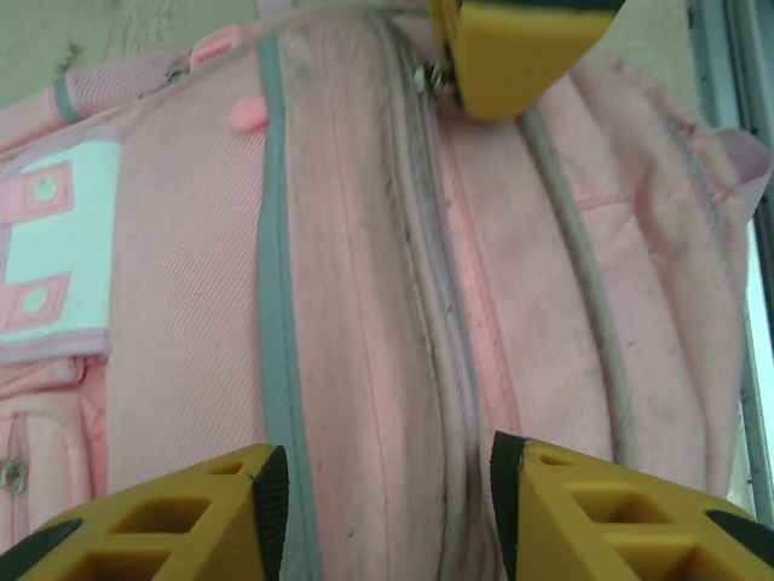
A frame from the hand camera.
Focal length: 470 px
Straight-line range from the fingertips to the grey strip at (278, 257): 7.9 centimetres.
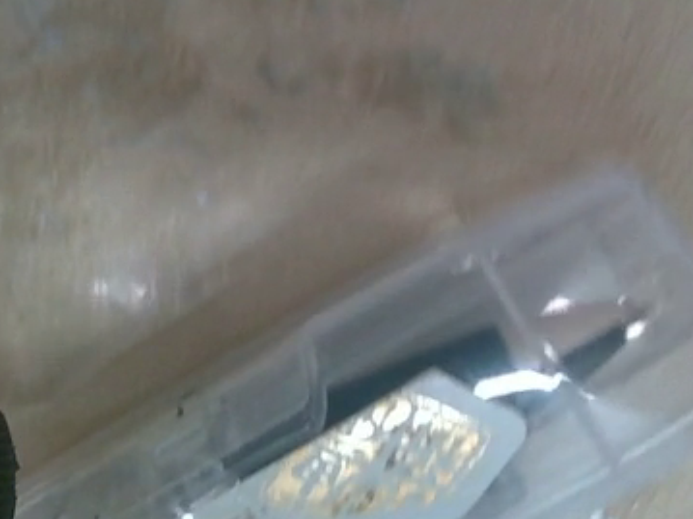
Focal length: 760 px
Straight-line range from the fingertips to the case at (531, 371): 2.9 centimetres.
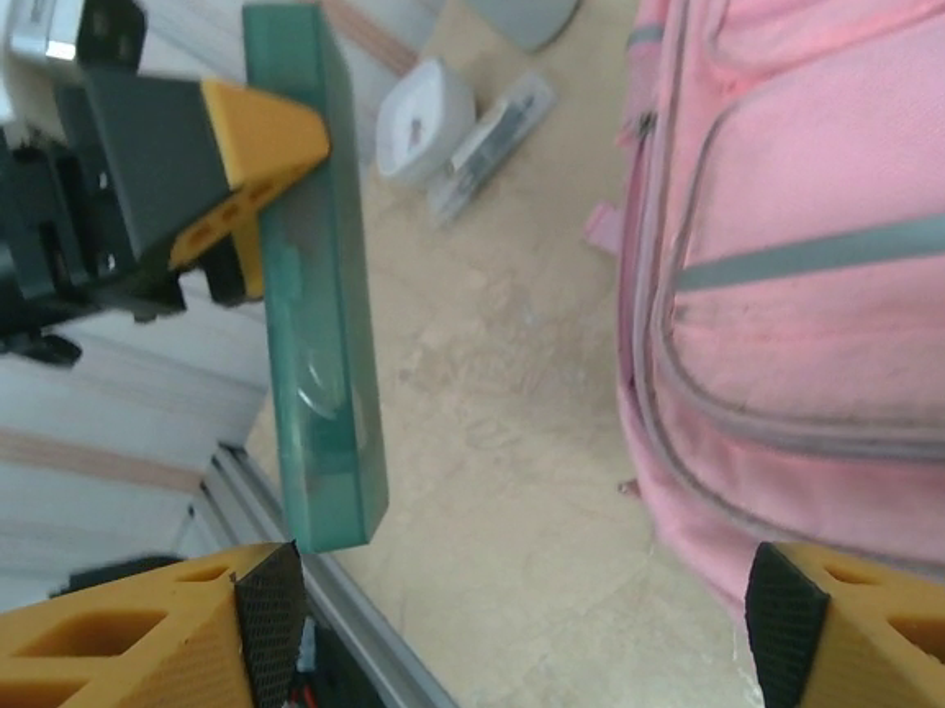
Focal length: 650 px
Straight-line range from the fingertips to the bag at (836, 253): 15.9 centimetres.
